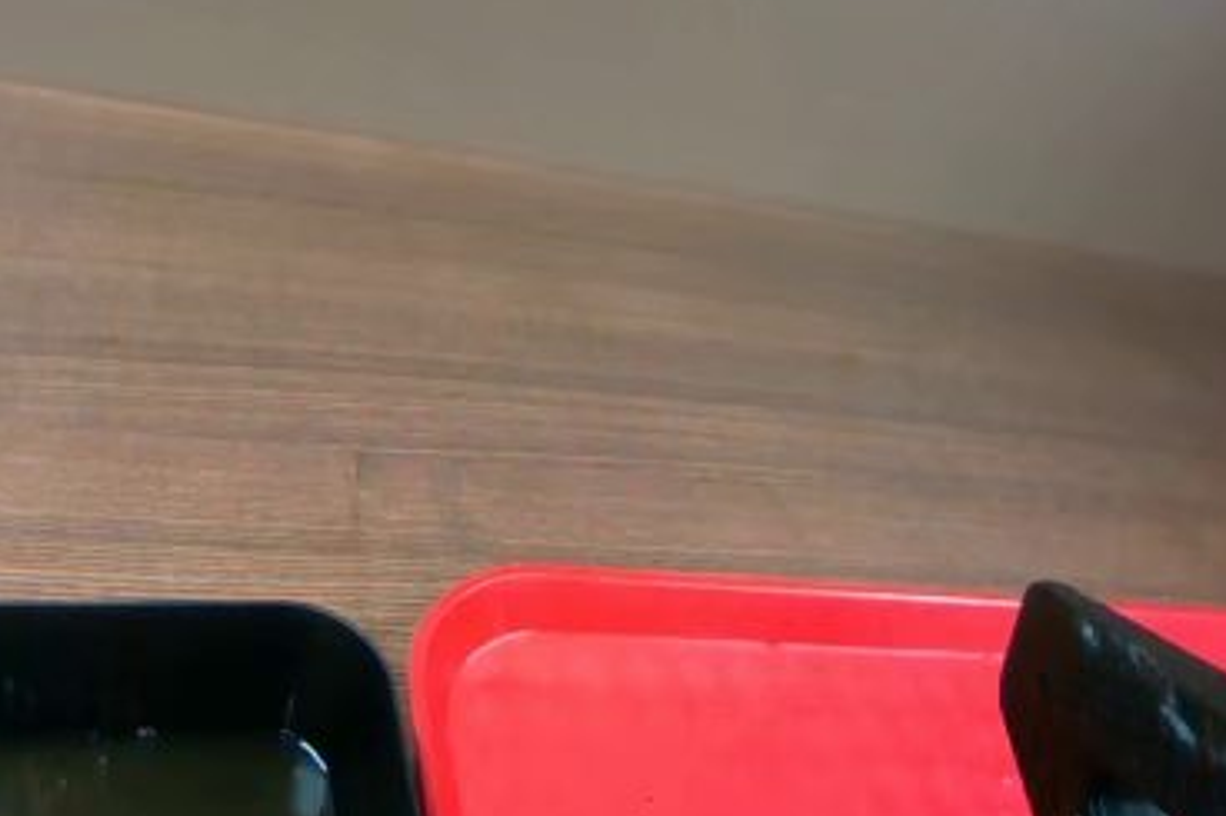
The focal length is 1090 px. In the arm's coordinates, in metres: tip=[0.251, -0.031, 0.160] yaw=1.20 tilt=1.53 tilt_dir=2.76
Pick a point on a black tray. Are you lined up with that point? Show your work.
Black tray: at (144, 671)
Spot straight below the gripper: below the image
Gap right in the image: about -0.041 m
Gap up in the image: about 0.113 m
Image right, in the arm's axes = (cos(yaw), sin(yaw)) = (cos(1.20), sin(1.20)) = (0.362, 0.932)
Image up, in the arm's axes = (-sin(yaw), cos(yaw)) = (-0.932, 0.362)
Move = gap right * image right + gap up * image up = -0.041 * (0.362, 0.932) + 0.113 * (-0.932, 0.362) = (-0.120, 0.003) m
Goal = tip + move = (0.251, -0.031) + (-0.120, 0.003) = (0.131, -0.028) m
Distance to move = sqrt((-0.120)^2 + 0.003^2) = 0.120 m
Lined up (within 0.02 m)? 0.120 >= 0.02, so no
